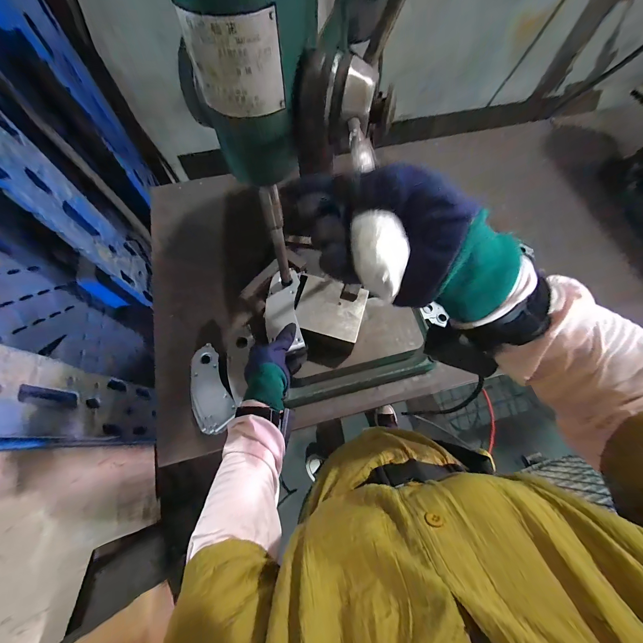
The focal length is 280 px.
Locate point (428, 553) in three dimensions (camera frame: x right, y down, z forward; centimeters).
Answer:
(7.2, 15.7, 18.8)

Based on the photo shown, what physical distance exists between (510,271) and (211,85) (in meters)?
0.269

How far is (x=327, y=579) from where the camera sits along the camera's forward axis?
0.194 m

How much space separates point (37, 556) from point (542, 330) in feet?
3.376

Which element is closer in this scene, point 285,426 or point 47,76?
point 285,426

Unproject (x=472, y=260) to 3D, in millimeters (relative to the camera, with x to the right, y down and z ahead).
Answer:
(106, -43, 195)

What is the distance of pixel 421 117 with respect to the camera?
1179mm

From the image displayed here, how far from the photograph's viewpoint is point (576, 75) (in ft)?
3.868

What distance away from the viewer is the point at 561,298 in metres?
0.217

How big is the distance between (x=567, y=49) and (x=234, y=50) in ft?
5.439

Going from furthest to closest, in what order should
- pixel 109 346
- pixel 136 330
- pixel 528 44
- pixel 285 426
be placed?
pixel 528 44 → pixel 136 330 → pixel 109 346 → pixel 285 426

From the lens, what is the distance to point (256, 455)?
1.214ft

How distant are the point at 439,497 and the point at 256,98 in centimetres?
35.5

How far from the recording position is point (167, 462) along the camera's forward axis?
0.611 m

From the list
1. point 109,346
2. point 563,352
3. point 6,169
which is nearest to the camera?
point 563,352

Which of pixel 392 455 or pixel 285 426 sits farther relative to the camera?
pixel 285 426

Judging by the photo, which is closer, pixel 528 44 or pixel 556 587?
pixel 556 587

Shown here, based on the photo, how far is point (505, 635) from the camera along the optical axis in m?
0.139

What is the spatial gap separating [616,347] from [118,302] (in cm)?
114.4

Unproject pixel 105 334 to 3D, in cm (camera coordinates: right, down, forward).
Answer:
(-68.1, 4.1, 87.3)

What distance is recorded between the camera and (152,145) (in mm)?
1139

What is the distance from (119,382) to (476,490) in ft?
2.715

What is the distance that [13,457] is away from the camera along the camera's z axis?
1.982ft
